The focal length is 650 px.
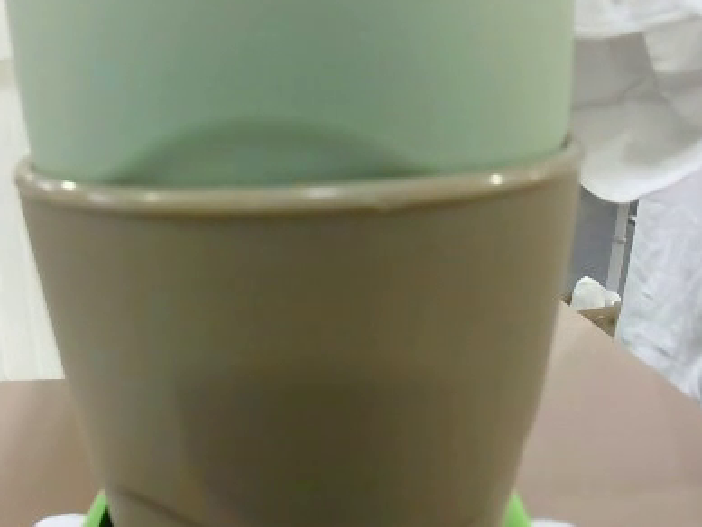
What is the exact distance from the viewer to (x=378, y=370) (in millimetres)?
66

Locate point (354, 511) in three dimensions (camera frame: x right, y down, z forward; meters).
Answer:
(0.001, 0.030, 0.075)

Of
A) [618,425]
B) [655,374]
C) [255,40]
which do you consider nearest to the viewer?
[255,40]

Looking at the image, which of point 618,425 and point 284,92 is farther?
point 618,425

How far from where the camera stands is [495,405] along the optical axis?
77 millimetres

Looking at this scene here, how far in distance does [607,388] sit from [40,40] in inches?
20.30

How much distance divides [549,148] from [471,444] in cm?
3.6

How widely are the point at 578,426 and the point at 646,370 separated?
11.9cm

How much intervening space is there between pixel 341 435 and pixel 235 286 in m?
0.021

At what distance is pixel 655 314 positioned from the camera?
0.683 meters

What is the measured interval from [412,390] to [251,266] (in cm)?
2.3

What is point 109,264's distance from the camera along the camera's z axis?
0.062 metres

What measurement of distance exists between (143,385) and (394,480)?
31 mm

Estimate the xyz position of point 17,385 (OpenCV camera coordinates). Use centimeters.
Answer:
(-27.3, 10.3, 47.9)

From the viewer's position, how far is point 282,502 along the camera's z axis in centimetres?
7.3

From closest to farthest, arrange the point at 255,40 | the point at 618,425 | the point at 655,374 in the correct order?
the point at 255,40
the point at 618,425
the point at 655,374

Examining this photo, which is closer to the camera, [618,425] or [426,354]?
[426,354]

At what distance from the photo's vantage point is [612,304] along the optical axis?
2.355m

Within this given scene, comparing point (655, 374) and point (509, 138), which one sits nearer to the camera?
point (509, 138)

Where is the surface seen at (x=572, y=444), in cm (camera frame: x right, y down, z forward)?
(15.7, 12.5, 42.5)

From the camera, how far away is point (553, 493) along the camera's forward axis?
37.8 cm

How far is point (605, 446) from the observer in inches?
16.61

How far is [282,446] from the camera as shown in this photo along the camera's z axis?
0.069 m
